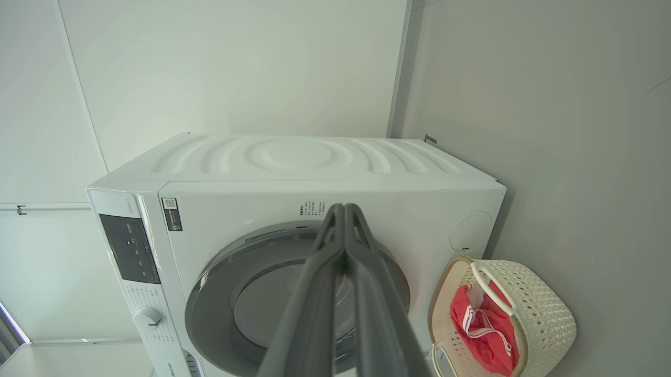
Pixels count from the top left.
From the lens, point 233,241 is about 15 inches away.
The distance between the camera and point 67,336 comes out to 42 inches.
A string stretched from point 119,258 to point 233,241 would measure 7 inches.
Point 119,258 sits 15 inches from the camera.
The scene depth at point 364,200 is 15 inches.
Between point 172,51 and point 332,96, the more distant from the lens is point 332,96.
Going straight from point 332,96 to point 67,336 covers 60 inches.
From the lens, point 114,34 is about 25 inches away.
